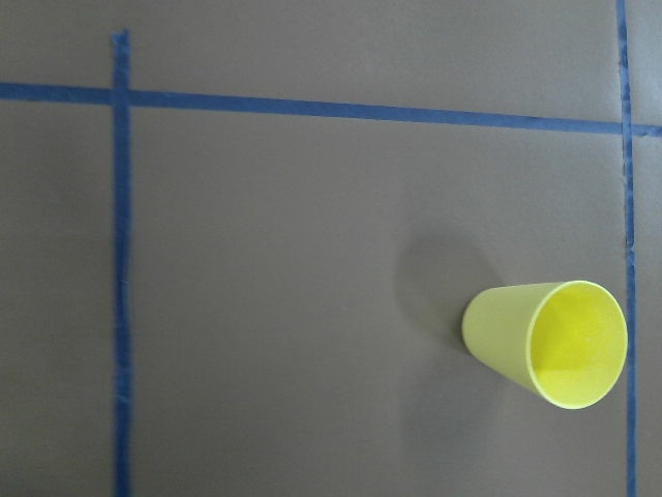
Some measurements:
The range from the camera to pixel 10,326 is 26.6 cm.
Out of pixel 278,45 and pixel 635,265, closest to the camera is pixel 278,45.
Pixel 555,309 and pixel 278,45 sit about 26.1 cm from each other.
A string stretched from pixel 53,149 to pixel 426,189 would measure 23.8 cm.
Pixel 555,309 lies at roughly 33.7 cm from the camera.
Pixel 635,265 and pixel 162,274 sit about 37.5 cm from each other.
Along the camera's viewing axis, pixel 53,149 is 27.4 cm out.
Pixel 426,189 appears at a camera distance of 34.5 cm.
